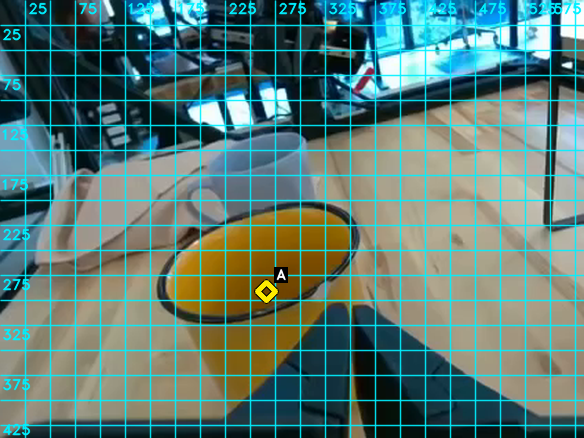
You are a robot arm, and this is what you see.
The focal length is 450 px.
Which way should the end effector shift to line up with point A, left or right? Left
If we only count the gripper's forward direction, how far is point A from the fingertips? Around 0.177 meters
